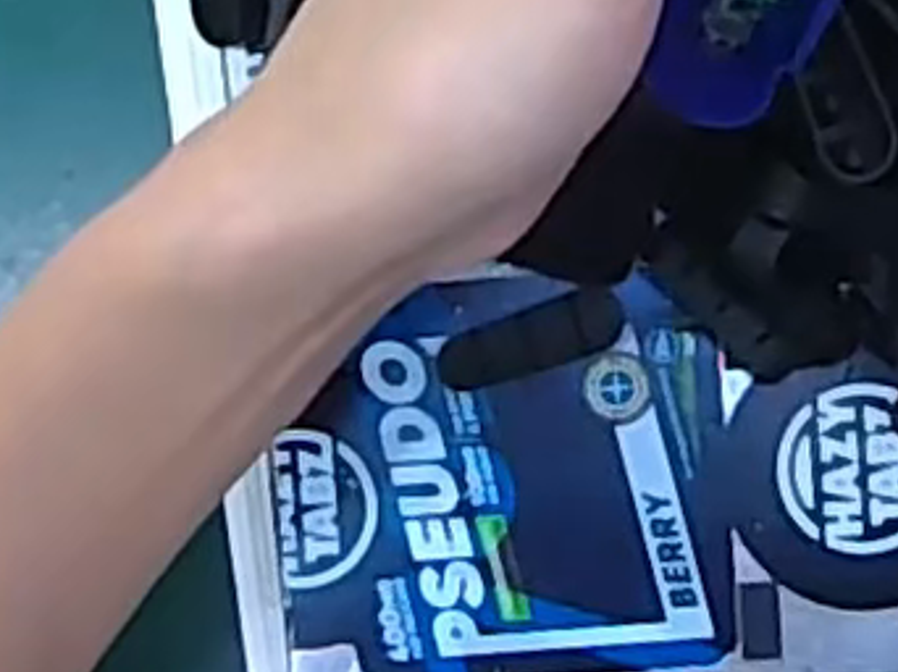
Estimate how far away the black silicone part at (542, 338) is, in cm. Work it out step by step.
Opposite edges: (439, 374), (622, 309)
True size ≈ 4.9 cm
Size in pixels = √((622 − 439)² + (374 − 309)²) = 194 px
Focal length ≈ 1620 px
Depth = focal length × true size / size in pixels = 1620 × 4.9 / 194 = 40.9 cm
